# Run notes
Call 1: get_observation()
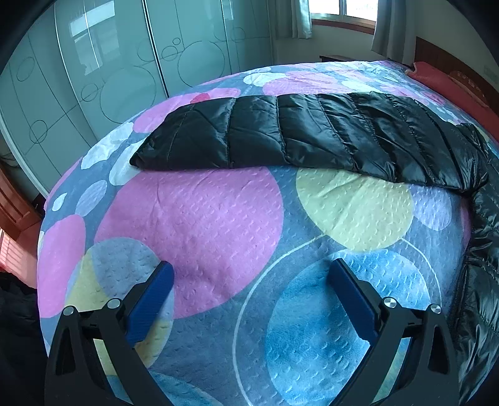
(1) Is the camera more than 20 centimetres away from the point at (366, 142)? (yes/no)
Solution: no
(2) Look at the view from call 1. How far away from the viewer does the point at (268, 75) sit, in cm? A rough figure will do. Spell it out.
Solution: thirty-three centimetres
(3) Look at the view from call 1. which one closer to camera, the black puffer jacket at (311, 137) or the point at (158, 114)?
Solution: the black puffer jacket at (311, 137)
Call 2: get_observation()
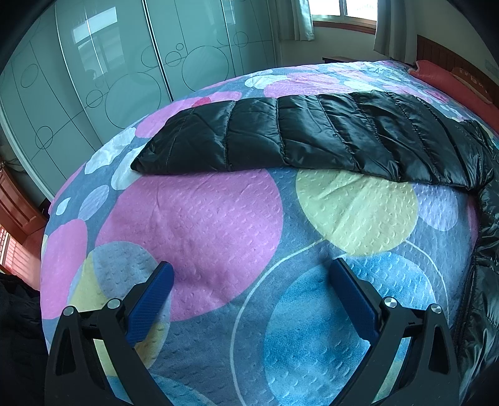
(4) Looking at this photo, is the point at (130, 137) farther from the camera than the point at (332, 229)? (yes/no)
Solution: yes
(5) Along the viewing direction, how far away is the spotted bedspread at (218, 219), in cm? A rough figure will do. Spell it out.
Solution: thirteen centimetres
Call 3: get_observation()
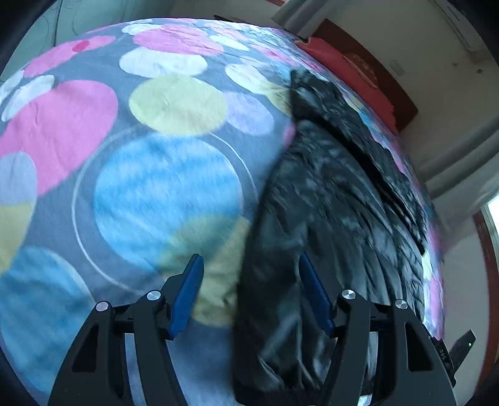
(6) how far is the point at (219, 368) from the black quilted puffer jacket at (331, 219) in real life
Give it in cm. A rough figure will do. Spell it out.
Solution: fifteen centimetres
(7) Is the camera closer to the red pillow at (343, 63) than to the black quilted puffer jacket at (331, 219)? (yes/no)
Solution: no
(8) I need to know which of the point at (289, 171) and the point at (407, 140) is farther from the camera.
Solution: the point at (407, 140)
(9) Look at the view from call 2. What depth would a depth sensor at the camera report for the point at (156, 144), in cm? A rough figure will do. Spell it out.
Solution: eighteen centimetres
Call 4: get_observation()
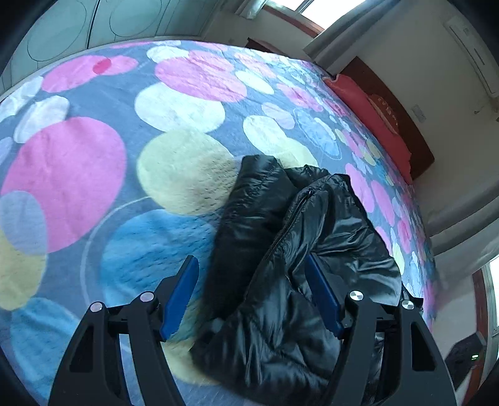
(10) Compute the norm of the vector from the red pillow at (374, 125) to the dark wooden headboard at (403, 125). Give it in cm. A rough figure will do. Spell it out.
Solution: fifty-five centimetres
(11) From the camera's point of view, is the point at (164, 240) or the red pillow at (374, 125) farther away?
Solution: the red pillow at (374, 125)
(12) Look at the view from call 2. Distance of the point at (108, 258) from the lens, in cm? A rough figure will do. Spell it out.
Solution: twelve centimetres
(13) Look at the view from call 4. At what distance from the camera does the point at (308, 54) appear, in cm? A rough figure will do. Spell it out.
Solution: one hundred seventeen centimetres
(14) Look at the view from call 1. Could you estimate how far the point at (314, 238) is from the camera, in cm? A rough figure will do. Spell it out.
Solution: twelve centimetres
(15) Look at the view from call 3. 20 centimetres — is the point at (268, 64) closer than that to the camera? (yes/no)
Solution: no
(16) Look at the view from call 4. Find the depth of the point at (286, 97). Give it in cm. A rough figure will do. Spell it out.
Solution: forty-one centimetres
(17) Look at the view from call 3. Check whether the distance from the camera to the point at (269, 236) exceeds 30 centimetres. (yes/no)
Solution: no
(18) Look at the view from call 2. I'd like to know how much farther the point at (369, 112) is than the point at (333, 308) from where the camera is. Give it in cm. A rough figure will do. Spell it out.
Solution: eight centimetres
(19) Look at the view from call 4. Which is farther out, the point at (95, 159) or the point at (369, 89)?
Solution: the point at (369, 89)
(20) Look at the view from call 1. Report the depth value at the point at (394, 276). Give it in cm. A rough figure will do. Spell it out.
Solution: ten centimetres
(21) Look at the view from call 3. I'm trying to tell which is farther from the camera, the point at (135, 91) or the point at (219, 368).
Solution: the point at (135, 91)
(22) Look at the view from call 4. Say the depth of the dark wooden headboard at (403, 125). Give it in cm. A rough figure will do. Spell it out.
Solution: one hundred nineteen centimetres
